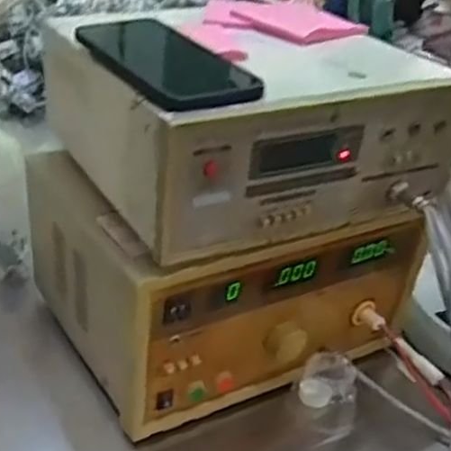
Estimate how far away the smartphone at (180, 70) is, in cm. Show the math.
Edges: (75, 30), (262, 95)
Physical size across the line of sight ~ 14.8 cm
Apparent size = sqrt((262 - 75)**2 + (95 - 30)**2) = 198 px
Focal length ~ 650 px
Depth = focal length * physical size / apparent size = 650 * 14.8 / 198 = 48.6 cm
